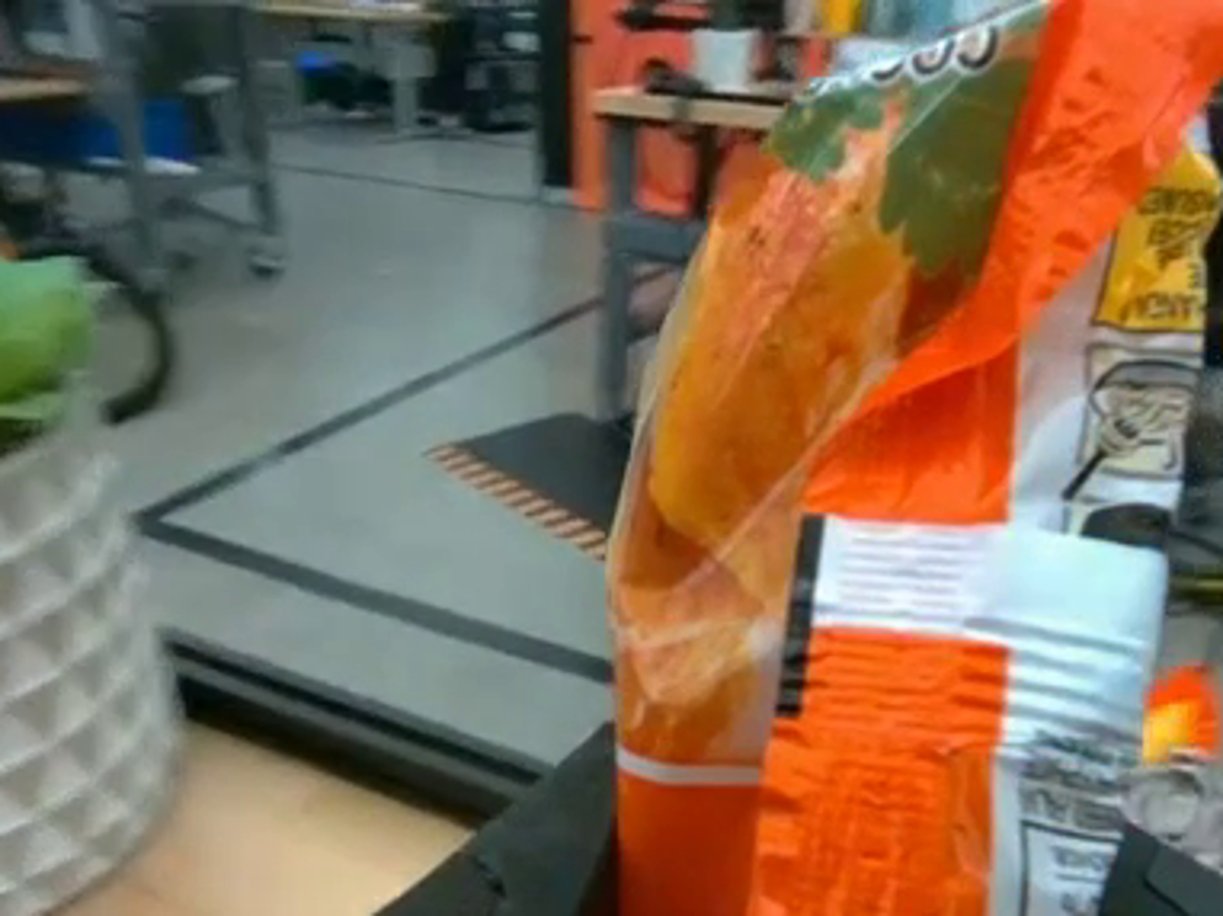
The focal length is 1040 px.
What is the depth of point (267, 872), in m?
0.295
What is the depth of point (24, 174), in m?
3.529
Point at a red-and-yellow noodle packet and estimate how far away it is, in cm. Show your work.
Position in the image: (923, 379)
Endpoints: (621, 510), (1156, 611)
Span in the image = √((1156 - 621)² + (611 - 510)²) = 544 px
True span ≈ 4.1 cm
Distance from the camera = focal length × true span / span in the image = 1040 × 4.1 / 544 = 7.8 cm
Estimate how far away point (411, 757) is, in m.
0.313
